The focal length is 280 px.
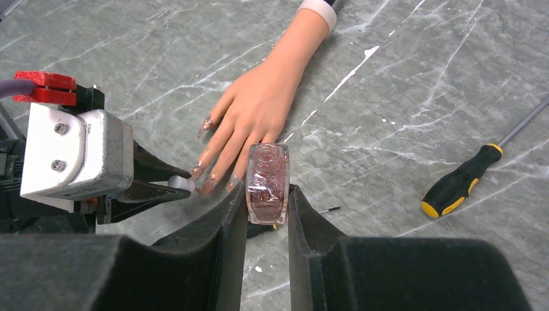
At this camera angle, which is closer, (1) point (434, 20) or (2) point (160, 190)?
(2) point (160, 190)

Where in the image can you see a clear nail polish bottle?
(267, 175)

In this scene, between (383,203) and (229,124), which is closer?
(383,203)

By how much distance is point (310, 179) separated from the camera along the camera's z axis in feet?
1.092

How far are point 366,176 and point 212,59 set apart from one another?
0.257 m

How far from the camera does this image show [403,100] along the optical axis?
0.335m

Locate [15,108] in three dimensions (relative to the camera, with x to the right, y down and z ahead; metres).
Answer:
(-0.407, -0.070, 0.428)

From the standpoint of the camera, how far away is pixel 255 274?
0.321 meters

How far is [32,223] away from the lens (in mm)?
381

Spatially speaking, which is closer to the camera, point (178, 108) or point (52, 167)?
point (52, 167)

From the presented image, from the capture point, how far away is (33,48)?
0.448 m

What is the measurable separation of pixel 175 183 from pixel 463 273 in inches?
11.31

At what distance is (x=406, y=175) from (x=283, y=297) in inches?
7.63

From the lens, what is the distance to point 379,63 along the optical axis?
13.76 inches

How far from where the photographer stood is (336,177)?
1.078 ft

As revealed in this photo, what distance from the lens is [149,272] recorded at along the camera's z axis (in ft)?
0.135

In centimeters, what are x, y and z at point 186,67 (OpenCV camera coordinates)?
(-13.1, -12.2, 39.3)

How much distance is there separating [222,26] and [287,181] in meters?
0.340
